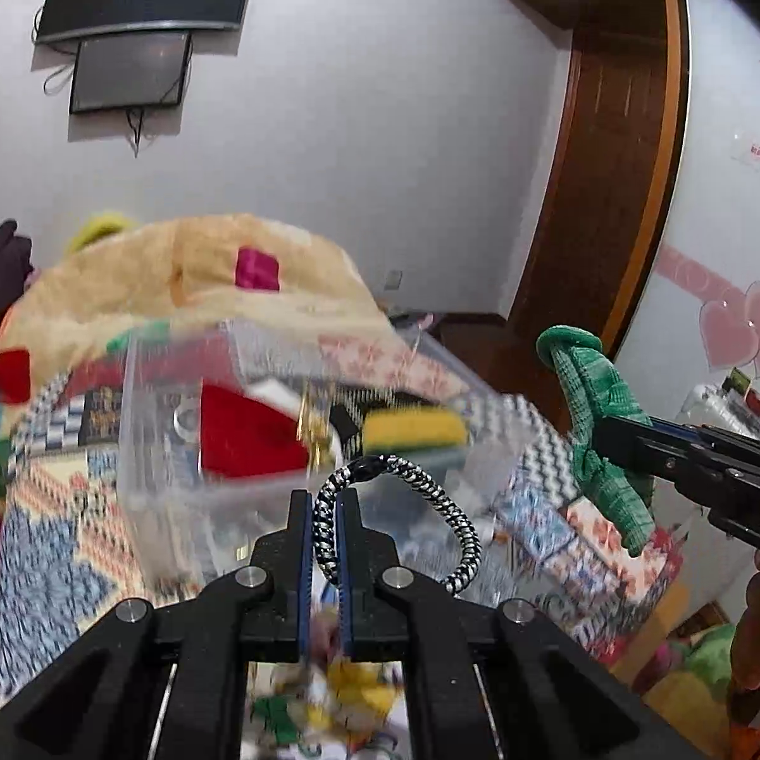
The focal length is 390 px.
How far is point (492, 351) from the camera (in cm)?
195.3
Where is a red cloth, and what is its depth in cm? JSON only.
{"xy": [250, 438], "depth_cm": 22.3}
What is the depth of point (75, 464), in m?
0.235
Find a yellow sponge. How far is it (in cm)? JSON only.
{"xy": [412, 428], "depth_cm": 23.2}
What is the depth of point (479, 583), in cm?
21.7
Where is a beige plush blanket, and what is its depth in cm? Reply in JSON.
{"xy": [124, 286], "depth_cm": 57.2}
